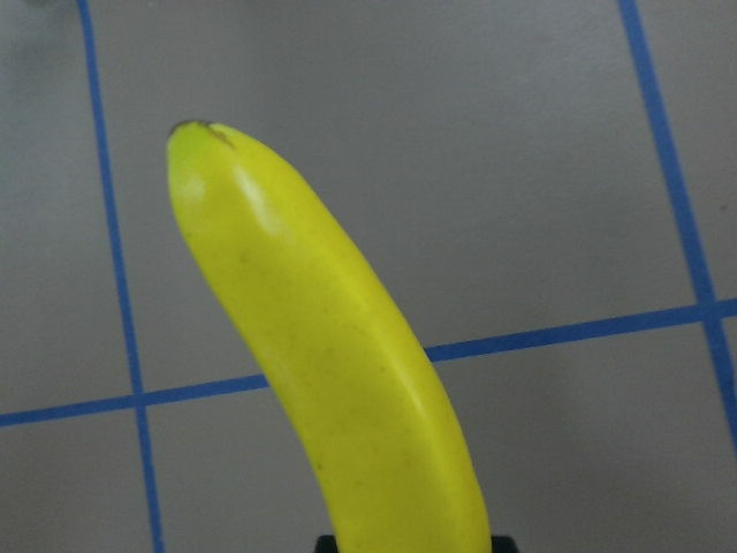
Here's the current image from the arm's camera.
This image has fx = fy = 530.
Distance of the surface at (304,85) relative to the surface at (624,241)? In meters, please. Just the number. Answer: 0.240
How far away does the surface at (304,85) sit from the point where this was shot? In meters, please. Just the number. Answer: 0.384
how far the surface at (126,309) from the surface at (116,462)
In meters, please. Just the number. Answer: 0.118
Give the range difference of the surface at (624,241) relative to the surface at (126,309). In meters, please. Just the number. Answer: -0.097
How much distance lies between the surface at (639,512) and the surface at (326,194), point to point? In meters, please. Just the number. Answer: 0.277
